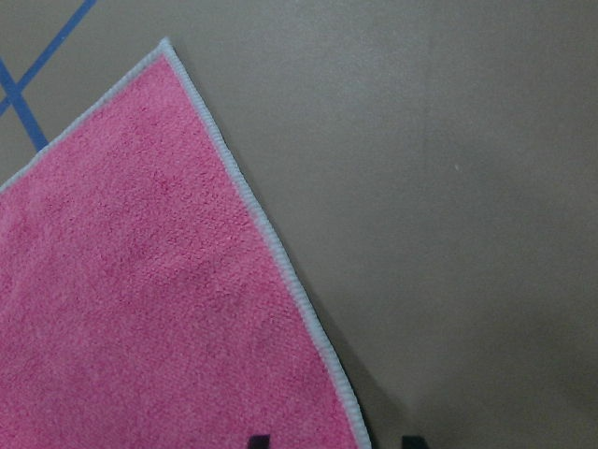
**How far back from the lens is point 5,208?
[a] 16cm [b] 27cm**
b

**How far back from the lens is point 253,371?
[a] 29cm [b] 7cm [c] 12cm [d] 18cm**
d

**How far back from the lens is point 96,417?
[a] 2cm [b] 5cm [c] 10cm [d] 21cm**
d

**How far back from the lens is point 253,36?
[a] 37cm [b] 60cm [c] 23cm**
c

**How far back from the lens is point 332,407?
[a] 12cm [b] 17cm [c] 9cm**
b

